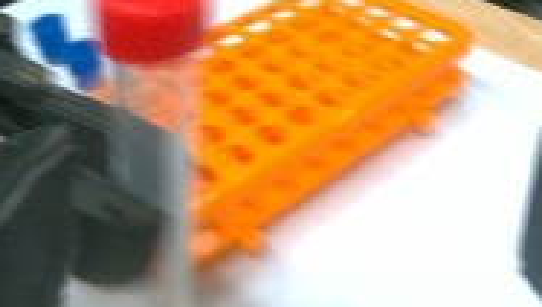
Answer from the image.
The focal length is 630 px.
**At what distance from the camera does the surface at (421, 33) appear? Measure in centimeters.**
about 38.7cm

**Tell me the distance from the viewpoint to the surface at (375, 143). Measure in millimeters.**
about 356mm

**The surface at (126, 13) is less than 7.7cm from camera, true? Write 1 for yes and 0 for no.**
0

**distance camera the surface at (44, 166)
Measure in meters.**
about 0.085m

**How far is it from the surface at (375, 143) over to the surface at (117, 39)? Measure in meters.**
about 0.266m

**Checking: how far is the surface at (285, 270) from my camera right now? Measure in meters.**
about 0.313m

